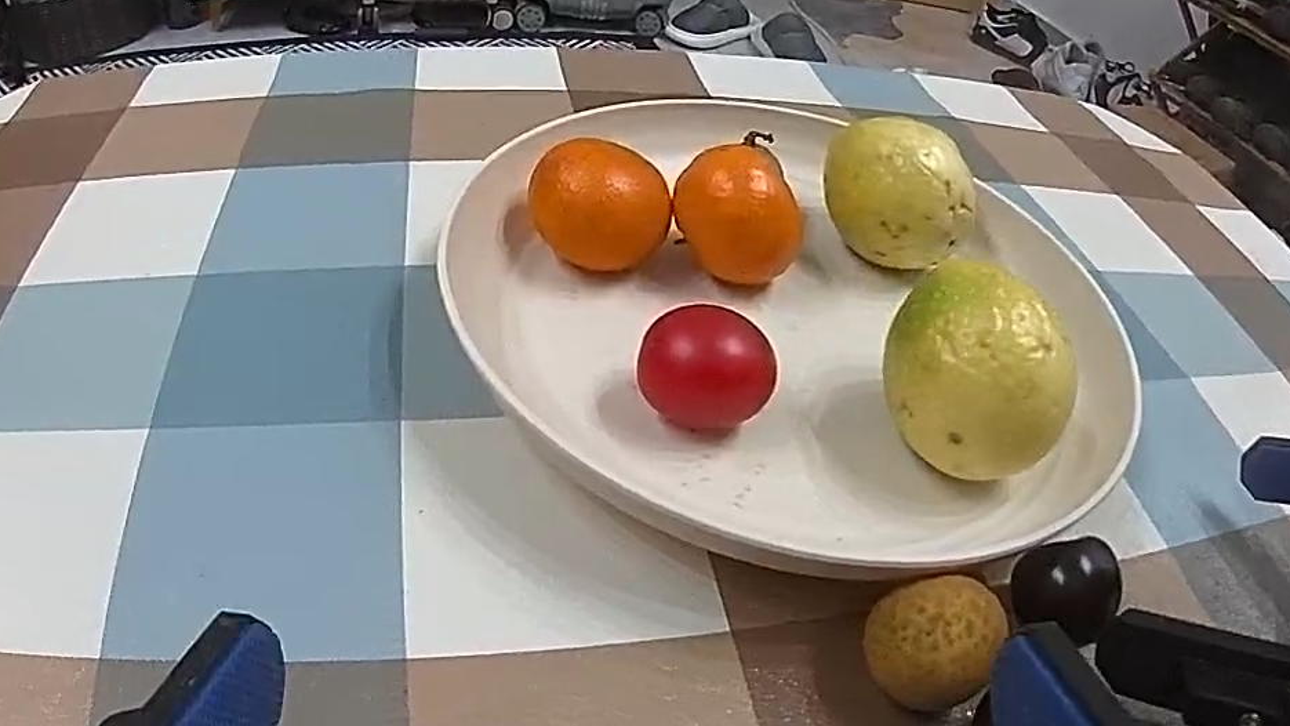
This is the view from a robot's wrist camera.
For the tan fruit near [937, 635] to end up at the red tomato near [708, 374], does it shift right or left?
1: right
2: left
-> 2
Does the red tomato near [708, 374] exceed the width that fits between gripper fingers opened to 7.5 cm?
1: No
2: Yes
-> 1
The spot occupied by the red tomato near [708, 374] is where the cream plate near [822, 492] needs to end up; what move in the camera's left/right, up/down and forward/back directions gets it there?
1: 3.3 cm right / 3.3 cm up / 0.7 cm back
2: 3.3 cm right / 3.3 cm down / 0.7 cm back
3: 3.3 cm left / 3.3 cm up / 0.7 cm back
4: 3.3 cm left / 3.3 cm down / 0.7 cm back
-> 3
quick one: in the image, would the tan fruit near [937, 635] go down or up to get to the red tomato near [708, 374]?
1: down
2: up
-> 2
